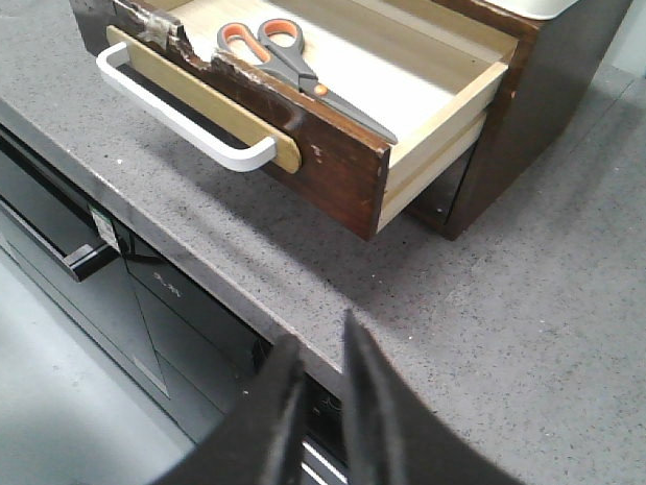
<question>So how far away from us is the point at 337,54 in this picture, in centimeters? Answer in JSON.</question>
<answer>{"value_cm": 45.2}</answer>
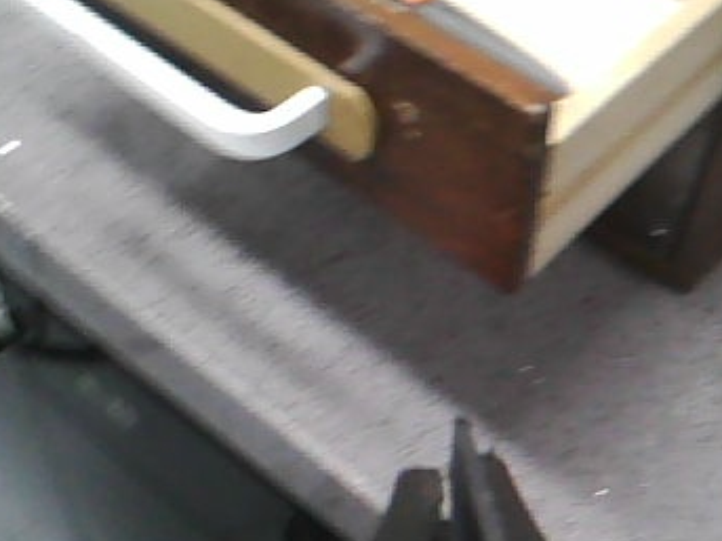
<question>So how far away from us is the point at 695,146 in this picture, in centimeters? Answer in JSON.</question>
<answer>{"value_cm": 41.8}</answer>
